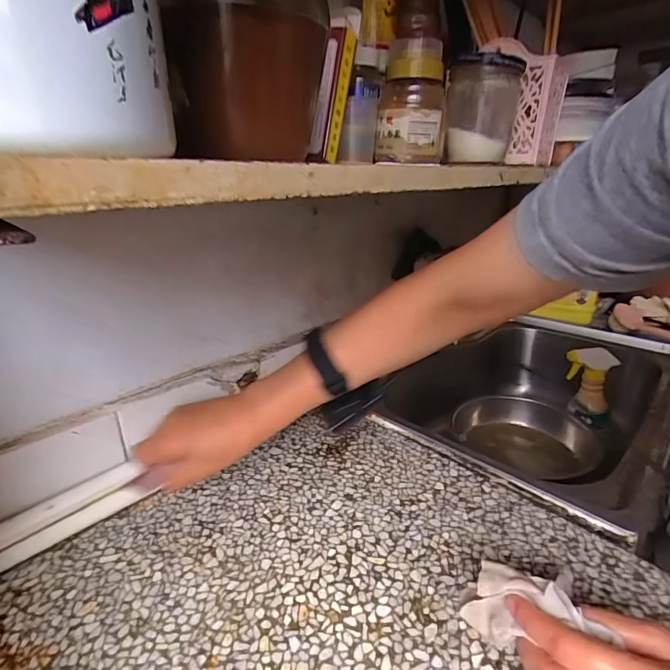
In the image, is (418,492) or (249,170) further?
(418,492)

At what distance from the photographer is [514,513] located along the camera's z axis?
42.0 cm

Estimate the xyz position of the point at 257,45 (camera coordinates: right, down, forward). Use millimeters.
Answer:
(-51, -188, 266)

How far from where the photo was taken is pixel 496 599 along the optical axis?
30.2 cm

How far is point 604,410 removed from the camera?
0.73 metres

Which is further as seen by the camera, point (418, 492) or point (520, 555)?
point (418, 492)

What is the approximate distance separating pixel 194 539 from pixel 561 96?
2.157ft

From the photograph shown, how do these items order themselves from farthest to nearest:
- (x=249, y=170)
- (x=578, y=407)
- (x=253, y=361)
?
1. (x=578, y=407)
2. (x=253, y=361)
3. (x=249, y=170)

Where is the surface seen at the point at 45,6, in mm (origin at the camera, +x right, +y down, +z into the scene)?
(-96, -109, 136)

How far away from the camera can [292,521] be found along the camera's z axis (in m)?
0.41

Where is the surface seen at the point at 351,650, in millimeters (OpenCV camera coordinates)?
(12, 232, 302)

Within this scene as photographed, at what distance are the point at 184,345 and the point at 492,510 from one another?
38.3 cm

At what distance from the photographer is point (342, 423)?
1.432 ft

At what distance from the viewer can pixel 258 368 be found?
1.785 feet

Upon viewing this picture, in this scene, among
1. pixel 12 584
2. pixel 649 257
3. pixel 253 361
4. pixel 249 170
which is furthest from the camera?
pixel 253 361

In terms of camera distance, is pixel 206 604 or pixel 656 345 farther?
pixel 656 345

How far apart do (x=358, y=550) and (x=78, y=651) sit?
0.23 meters

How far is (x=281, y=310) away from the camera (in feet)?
1.90

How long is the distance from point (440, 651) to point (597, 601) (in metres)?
0.14

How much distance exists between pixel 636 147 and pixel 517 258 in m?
0.11

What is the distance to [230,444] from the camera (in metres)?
0.40

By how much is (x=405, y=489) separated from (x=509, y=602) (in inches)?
6.64

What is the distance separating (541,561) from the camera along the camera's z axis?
1.205ft
